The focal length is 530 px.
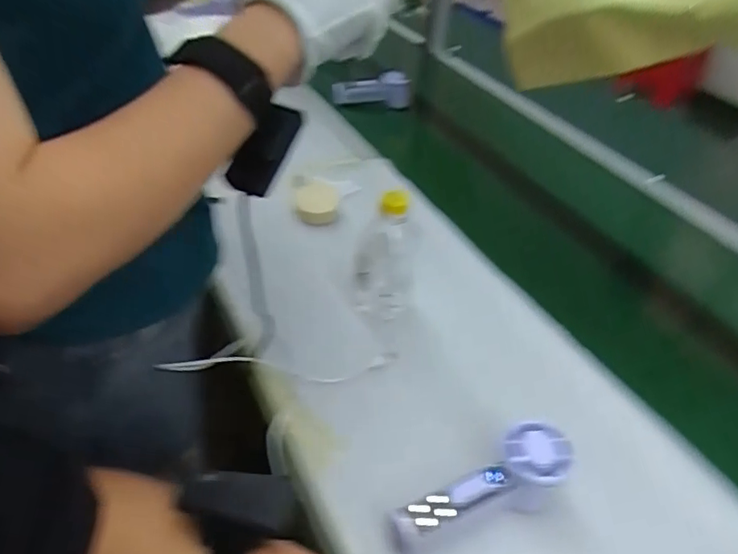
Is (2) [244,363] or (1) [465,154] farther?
(1) [465,154]

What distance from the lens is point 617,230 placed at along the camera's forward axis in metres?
1.27

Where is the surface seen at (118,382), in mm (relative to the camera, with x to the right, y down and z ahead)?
(-214, 91, 465)

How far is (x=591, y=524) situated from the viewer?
0.47 meters

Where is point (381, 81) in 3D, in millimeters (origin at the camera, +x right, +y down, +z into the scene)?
(27, -383, 1036)

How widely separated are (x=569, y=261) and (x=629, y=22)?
106.7cm

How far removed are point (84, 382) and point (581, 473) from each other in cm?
44.9

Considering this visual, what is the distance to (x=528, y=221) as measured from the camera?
1.33m

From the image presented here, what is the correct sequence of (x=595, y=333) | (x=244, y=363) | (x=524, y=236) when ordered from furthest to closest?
(x=595, y=333) → (x=524, y=236) → (x=244, y=363)

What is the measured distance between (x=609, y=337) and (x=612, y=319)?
0.07 m

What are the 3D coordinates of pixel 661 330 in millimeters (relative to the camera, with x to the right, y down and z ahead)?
(784, 142, 1375)

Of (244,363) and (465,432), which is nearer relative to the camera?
(244,363)

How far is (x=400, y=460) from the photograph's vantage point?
0.58 meters

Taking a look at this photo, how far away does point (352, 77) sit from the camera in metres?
1.04

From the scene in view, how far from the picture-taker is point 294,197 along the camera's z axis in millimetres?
771

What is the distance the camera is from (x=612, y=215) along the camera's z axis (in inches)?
48.84

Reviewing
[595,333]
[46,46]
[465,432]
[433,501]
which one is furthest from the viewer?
[595,333]

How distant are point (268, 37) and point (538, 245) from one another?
115.6 centimetres

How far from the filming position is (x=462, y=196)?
4.120 feet

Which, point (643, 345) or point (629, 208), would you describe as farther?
point (643, 345)

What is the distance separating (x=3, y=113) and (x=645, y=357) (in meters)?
1.51

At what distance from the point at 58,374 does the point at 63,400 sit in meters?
0.03

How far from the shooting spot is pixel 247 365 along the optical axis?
1.677ft
